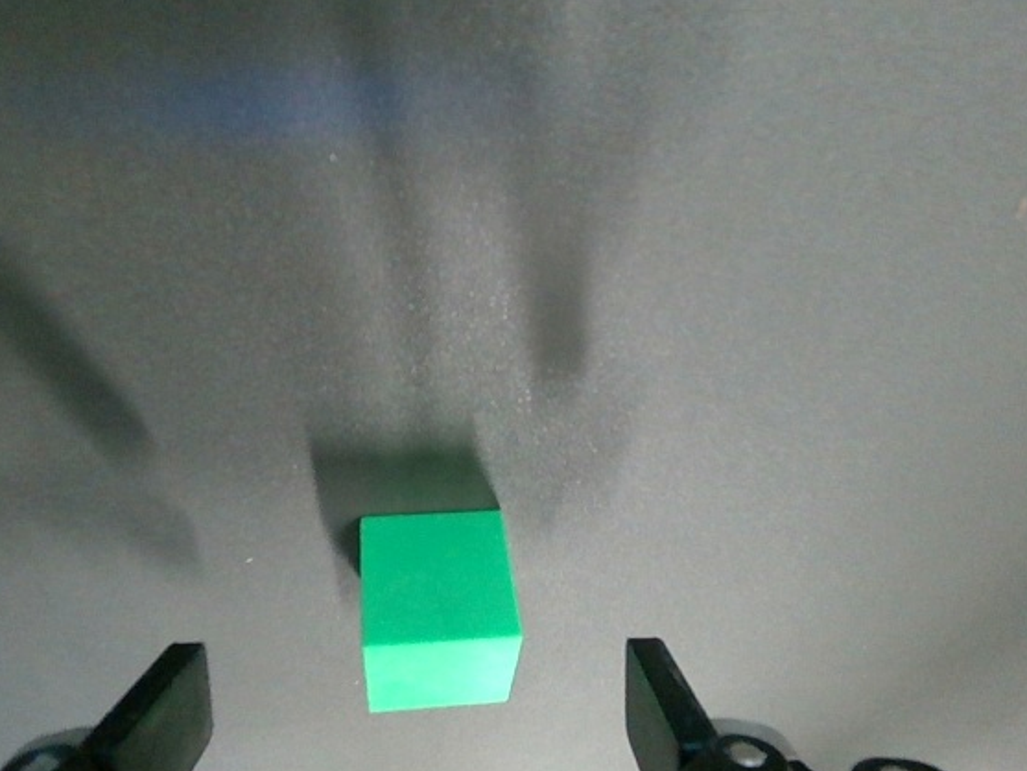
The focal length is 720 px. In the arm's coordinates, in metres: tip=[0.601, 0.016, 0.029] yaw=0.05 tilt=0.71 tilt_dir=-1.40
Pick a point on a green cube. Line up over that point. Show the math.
Green cube: at (441, 620)
Spot straight below the gripper: (419, 684)
Gap right in the image ≈ 0.006 m
Gap up in the image ≈ 0.018 m
Image right, in the arm's axes = (cos(yaw), sin(yaw)) = (cos(0.05), sin(0.05)) = (0.999, 0.050)
Image up, in the arm's axes = (-sin(yaw), cos(yaw)) = (-0.050, 0.999)
Move = gap right * image right + gap up * image up = 0.006 * (0.999, 0.050) + 0.018 * (-0.050, 0.999) = (0.005, 0.018) m
Target = tip + move = (0.601, 0.016) + (0.005, 0.018) = (0.606, 0.034) m
Distance to move = sqrt(0.005^2 + 0.018^2) = 0.019 m
Lined up before the move (within 0.02 m)? 0.019 < 0.02, so yes
